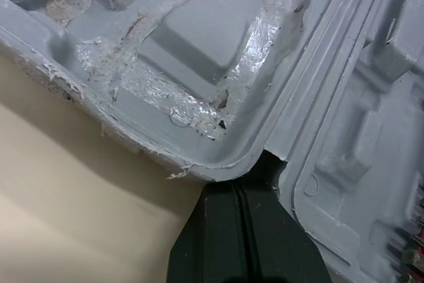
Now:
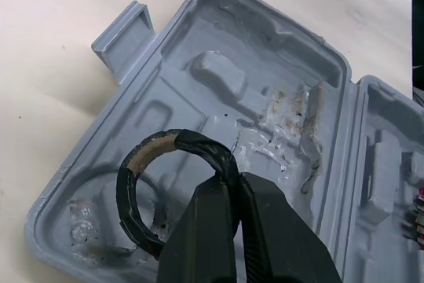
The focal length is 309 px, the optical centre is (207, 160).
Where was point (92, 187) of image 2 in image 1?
out of view
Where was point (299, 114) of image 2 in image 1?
out of view
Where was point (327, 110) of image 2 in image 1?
out of view
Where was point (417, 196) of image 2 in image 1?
out of view
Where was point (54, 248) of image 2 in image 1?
out of view
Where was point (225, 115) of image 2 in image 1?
out of view
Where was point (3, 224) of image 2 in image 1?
out of view
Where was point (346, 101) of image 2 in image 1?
out of view
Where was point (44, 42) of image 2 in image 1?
out of view
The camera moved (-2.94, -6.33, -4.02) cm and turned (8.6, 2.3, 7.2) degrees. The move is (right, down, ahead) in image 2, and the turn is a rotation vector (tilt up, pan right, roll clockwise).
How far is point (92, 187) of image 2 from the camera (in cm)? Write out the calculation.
Match in image 1: out of view, so can't triangulate
Estimated depth ≈ 13.7 cm
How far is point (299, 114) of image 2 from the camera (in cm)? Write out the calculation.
Match in image 1: out of view, so can't triangulate
Estimated depth ≈ 19.8 cm
